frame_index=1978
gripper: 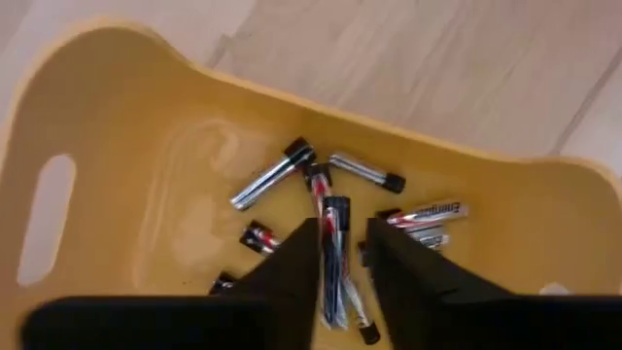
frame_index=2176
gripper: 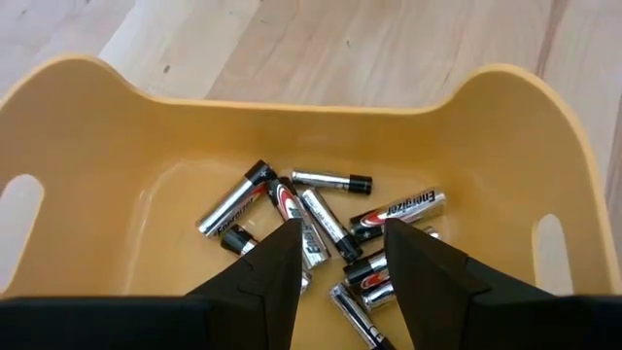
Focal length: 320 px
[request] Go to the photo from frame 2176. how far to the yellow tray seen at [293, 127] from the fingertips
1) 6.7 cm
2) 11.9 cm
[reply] 1)
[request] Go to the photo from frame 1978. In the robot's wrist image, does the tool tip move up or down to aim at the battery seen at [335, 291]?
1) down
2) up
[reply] 1)
